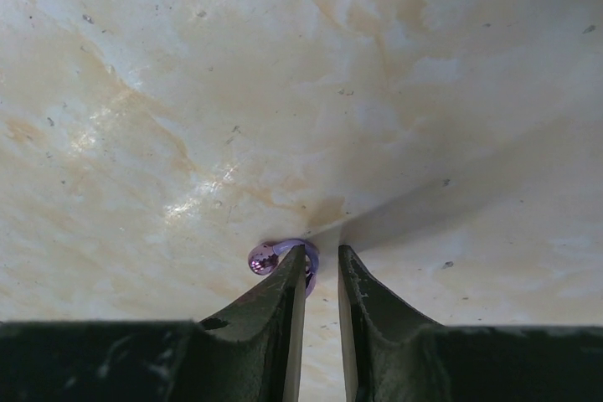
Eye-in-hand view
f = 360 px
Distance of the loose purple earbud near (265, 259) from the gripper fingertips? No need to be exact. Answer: around 3 cm
